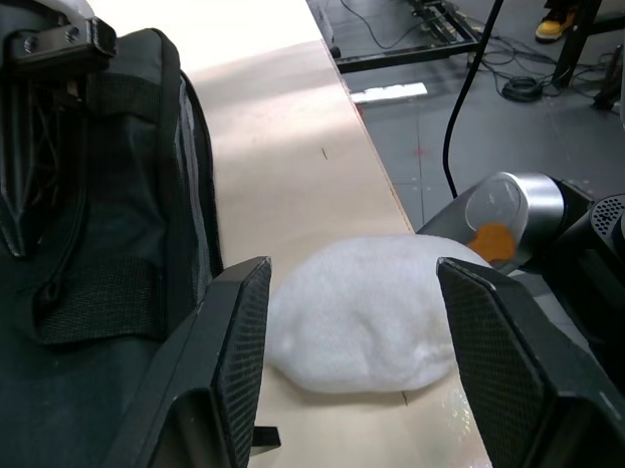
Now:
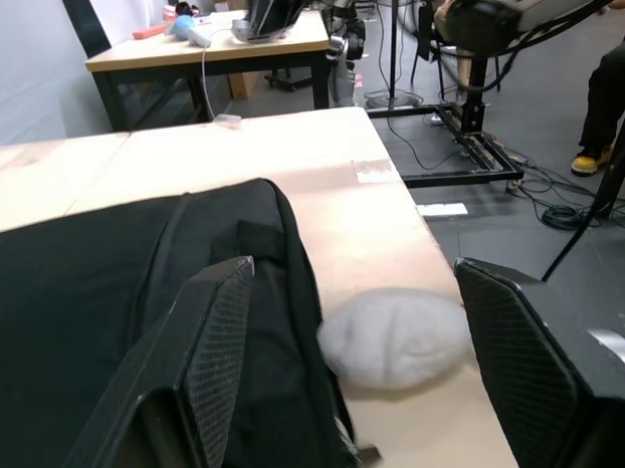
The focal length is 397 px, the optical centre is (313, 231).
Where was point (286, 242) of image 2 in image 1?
[161, 97]
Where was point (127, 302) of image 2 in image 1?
out of view
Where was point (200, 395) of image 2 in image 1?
on the gripper
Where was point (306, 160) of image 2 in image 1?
[213, 20]
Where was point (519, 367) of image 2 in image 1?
on the gripper
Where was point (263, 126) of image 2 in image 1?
out of view
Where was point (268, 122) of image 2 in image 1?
out of view
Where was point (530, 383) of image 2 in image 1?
on the gripper
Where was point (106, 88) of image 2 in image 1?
out of view
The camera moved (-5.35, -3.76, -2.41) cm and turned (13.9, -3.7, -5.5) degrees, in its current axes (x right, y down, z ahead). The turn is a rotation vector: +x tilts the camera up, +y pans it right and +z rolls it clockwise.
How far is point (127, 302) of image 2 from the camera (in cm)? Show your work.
Same point in image 1: out of view, so can't triangulate
Estimated depth: about 24.1 cm
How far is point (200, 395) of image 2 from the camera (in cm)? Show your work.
Same point in image 1: it moves with the camera, so can't triangulate
Estimated depth: about 6.2 cm
